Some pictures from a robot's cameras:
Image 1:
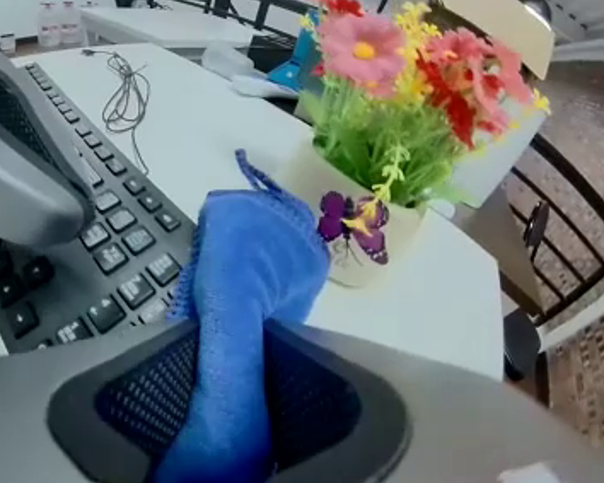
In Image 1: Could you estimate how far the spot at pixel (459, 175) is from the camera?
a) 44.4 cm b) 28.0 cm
a) 44.4 cm
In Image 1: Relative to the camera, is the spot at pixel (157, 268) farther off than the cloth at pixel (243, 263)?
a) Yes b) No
a) Yes
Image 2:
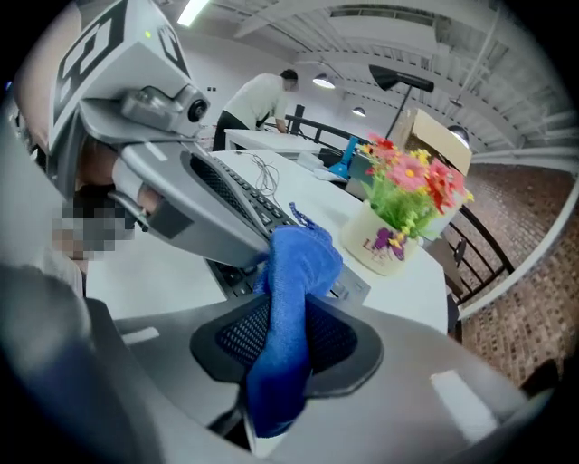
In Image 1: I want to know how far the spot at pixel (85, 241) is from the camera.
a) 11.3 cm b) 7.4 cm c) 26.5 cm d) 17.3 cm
a) 11.3 cm
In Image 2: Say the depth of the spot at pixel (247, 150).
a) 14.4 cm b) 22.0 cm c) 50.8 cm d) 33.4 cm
c) 50.8 cm
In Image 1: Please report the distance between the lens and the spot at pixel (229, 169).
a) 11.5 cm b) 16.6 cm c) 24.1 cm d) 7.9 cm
c) 24.1 cm
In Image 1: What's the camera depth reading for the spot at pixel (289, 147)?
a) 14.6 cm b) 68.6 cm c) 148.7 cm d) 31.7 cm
d) 31.7 cm
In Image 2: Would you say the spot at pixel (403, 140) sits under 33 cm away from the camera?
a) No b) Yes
a) No
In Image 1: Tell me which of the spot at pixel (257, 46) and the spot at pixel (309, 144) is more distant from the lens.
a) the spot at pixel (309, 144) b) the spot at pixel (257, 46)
b) the spot at pixel (257, 46)
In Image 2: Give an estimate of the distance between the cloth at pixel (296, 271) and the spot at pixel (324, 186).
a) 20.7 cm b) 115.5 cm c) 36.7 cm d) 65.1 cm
c) 36.7 cm
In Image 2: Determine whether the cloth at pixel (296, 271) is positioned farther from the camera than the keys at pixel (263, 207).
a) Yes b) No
b) No
